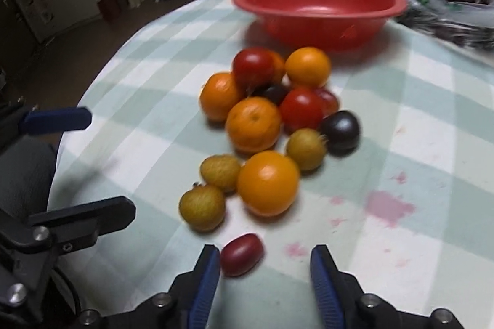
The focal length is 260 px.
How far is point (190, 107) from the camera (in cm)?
22.3
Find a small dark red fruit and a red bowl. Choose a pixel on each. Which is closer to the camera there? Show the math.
Small dark red fruit: at (241, 253), depth: about 13.2 cm
Red bowl: at (319, 6), depth: about 29.1 cm
Comparison: 13.2 < 29.1
Closer: small dark red fruit
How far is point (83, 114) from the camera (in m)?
0.153
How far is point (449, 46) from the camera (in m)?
0.233
